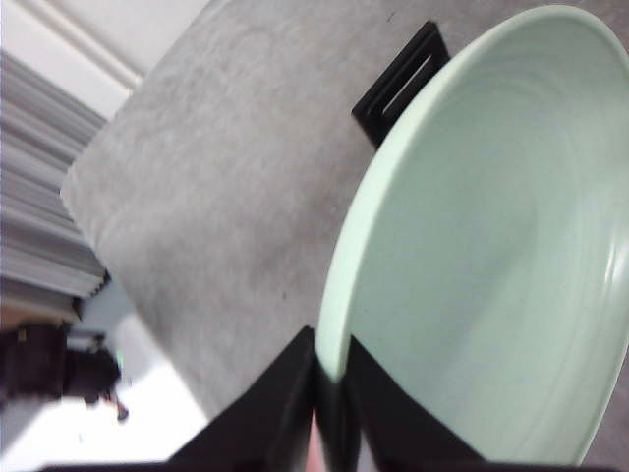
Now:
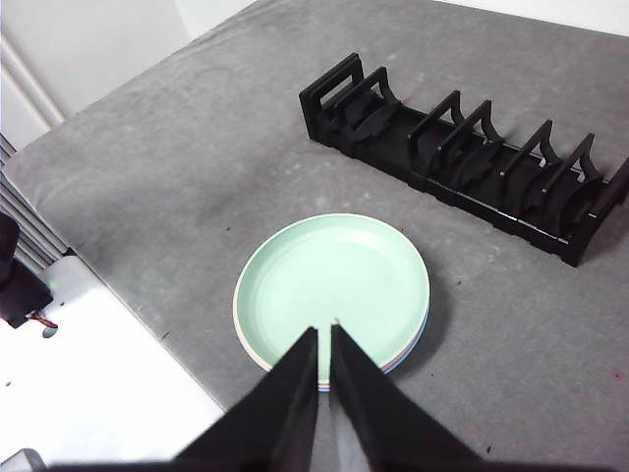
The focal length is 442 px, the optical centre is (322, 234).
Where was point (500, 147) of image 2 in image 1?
out of view
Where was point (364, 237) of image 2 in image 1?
hidden
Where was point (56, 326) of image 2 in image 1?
[127, 412]
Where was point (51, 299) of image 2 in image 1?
[119, 375]
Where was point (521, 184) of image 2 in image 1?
out of view
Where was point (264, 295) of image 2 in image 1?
hidden
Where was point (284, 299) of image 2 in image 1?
hidden
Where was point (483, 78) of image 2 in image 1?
out of view
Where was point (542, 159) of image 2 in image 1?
out of view
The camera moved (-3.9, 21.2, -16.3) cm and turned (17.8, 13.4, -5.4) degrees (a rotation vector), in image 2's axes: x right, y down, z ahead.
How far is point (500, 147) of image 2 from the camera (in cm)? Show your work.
In image 1: out of view, so can't triangulate
Depth ≈ 55.9 cm
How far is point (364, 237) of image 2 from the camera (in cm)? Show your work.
In image 1: hidden, so can't triangulate
Depth ≈ 50.3 cm
